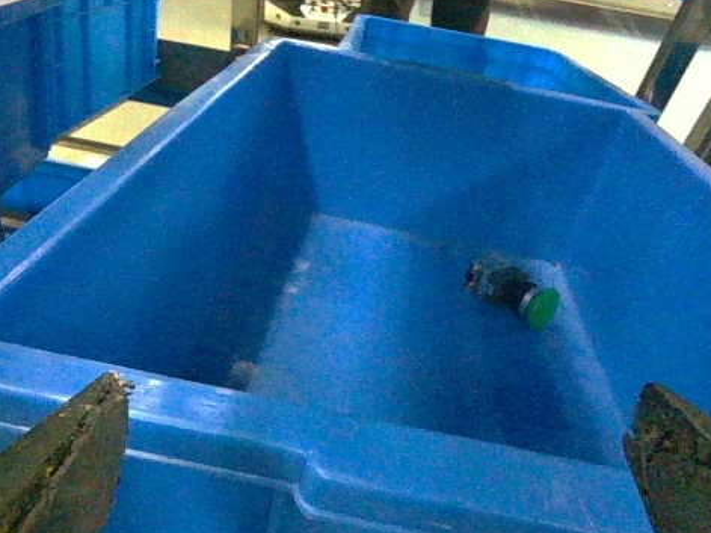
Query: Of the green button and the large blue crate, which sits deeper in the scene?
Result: the green button
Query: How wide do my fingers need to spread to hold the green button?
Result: 39 mm
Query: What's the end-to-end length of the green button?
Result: 80 mm
